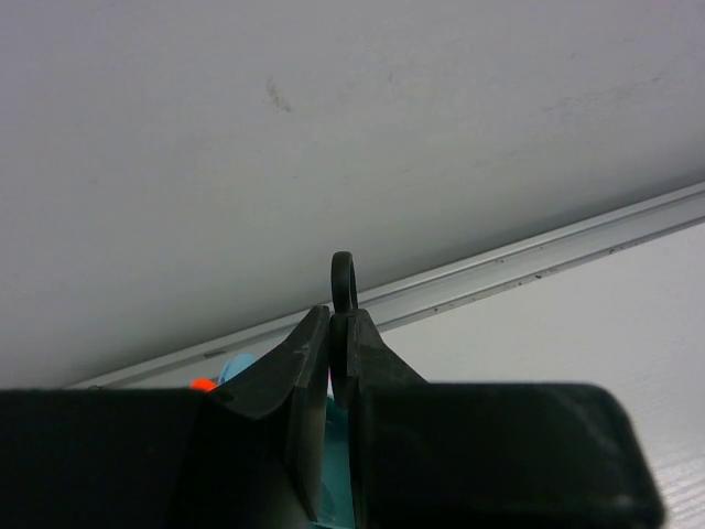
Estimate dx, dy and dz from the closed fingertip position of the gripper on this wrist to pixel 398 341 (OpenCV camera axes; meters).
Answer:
(0.044, 0.046, 0.233)

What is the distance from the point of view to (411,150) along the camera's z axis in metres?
0.346

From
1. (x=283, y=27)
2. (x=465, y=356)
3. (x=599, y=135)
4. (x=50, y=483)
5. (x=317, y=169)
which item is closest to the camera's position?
(x=50, y=483)

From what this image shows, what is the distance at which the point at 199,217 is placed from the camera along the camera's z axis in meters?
0.332

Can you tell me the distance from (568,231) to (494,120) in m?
0.172

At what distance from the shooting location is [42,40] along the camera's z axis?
0.716 feet

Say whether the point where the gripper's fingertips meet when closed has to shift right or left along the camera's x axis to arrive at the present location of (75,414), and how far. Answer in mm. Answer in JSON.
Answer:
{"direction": "left", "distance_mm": 16}

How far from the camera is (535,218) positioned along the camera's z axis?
0.465 m

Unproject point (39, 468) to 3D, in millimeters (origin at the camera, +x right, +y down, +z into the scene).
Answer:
(-23, 14, 31)

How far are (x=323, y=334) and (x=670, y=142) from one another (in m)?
0.476

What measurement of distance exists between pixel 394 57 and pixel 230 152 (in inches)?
5.03

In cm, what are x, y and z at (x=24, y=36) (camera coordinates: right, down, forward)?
(-16.7, -11.8, 21.5)

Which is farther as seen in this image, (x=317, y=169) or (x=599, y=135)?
(x=599, y=135)

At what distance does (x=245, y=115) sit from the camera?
0.280m

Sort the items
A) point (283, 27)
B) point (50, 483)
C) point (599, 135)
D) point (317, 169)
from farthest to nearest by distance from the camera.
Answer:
point (599, 135), point (317, 169), point (283, 27), point (50, 483)

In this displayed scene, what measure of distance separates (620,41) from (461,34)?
0.139 m

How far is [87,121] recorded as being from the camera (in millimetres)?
253

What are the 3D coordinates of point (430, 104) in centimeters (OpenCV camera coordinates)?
(5.5, -12.3, 31.7)

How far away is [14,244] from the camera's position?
0.300 m

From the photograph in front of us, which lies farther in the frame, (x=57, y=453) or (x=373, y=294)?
(x=373, y=294)

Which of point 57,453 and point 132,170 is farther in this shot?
point 132,170

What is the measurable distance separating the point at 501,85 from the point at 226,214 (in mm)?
233

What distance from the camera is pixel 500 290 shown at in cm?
41.5

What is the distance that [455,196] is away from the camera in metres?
0.405

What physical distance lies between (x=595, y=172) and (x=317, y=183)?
0.961 feet

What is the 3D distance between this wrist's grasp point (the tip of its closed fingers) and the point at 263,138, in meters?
0.192

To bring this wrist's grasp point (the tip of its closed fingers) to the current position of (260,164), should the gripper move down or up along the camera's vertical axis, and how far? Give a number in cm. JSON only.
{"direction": "up", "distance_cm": 9.3}
